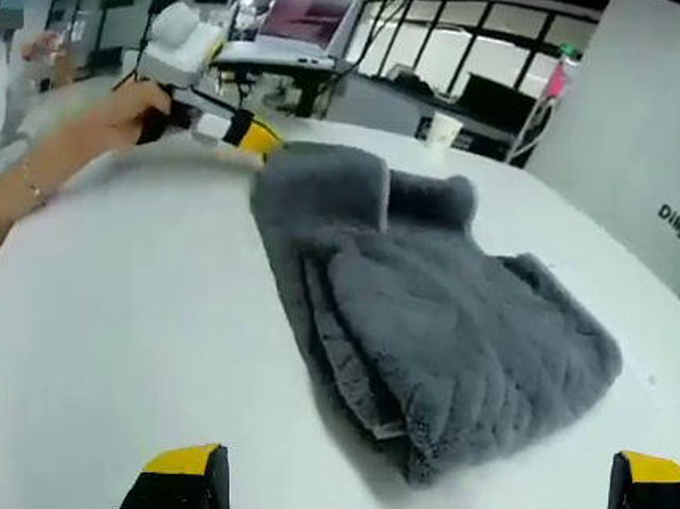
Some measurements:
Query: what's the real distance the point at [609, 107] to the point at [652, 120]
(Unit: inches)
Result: 14.3 inches
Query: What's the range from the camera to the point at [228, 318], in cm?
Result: 19.4 centimeters
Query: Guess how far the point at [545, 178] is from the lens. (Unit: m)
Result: 2.329 meters
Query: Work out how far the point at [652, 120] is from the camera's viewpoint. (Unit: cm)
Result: 152.0 centimeters
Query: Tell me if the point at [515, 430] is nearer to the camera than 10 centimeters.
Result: Nope
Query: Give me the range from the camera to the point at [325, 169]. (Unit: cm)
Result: 29.6 centimeters
